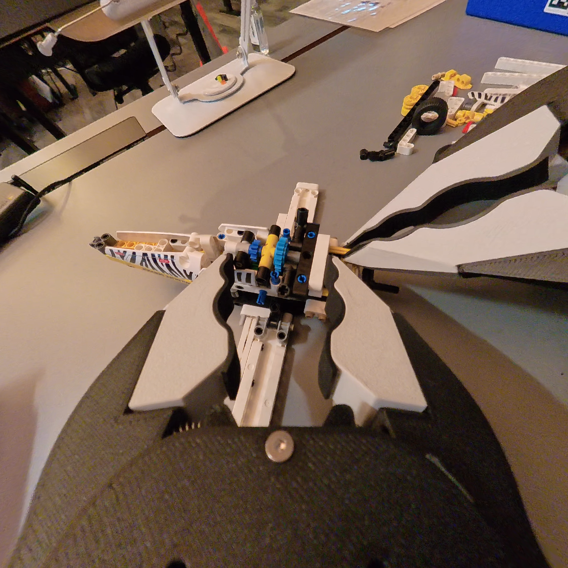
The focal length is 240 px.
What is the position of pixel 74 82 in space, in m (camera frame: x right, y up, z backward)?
(-2.720, 2.620, -3.092)

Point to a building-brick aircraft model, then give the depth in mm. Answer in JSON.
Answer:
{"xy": [302, 261], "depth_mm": 144}

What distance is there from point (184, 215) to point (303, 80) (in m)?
0.292

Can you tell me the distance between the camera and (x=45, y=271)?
10.73 inches

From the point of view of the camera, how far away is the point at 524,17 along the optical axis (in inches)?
11.94

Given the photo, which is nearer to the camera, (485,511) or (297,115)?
(485,511)

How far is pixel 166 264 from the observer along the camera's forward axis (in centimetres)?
16.7

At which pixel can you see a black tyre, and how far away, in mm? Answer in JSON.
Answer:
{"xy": [430, 117], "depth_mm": 250}

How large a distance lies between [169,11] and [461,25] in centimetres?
485.0

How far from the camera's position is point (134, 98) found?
2.267 meters

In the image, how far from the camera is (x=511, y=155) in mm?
100

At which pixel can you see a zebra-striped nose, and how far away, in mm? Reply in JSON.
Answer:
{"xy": [147, 255], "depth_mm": 169}

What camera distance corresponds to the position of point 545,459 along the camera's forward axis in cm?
11.9

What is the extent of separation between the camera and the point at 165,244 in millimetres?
174

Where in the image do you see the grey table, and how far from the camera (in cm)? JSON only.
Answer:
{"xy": [276, 147], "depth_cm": 29.7}

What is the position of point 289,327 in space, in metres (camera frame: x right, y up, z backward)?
(0.004, -0.030, -0.168)

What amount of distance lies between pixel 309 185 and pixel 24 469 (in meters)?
0.318

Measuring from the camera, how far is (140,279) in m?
0.236

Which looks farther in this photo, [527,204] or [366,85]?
[366,85]

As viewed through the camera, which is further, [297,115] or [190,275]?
[297,115]

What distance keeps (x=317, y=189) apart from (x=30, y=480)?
31.9cm

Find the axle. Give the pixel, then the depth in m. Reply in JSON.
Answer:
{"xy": [338, 249], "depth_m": 0.156}
